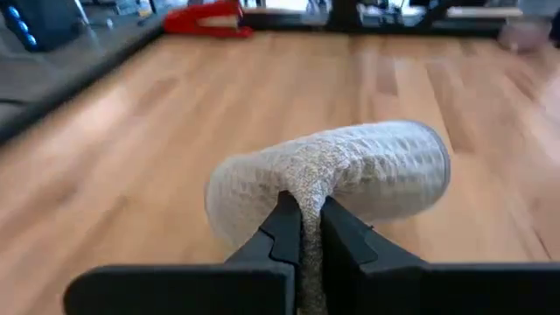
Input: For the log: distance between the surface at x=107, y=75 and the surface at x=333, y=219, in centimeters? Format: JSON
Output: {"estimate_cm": 51.7}
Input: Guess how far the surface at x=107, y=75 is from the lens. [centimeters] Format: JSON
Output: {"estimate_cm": 46.7}
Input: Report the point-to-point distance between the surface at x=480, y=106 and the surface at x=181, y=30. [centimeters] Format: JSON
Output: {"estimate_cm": 55.5}
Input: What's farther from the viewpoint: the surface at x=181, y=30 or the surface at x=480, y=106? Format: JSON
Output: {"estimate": "surface at x=181, y=30"}
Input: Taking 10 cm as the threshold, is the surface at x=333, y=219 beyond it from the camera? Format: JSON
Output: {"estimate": false}
